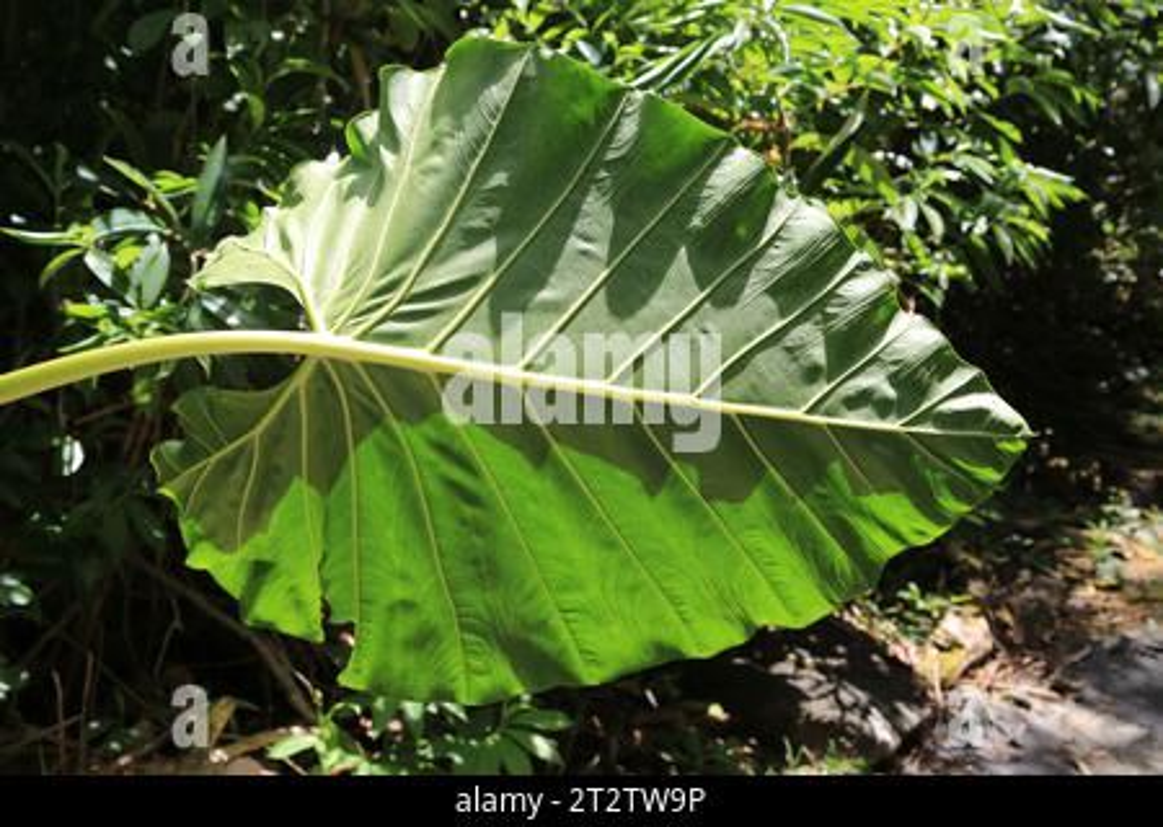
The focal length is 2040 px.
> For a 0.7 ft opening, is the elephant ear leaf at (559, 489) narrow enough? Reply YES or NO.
NO.
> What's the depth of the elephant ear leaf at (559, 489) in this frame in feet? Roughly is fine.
6 ft.
